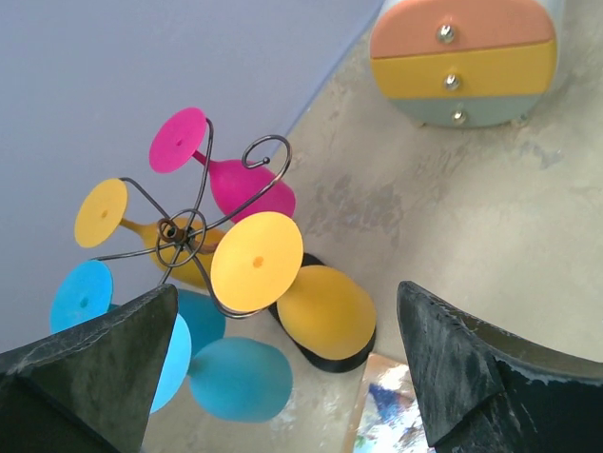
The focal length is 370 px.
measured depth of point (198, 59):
62 cm
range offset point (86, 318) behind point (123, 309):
21 cm
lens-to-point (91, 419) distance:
9 cm
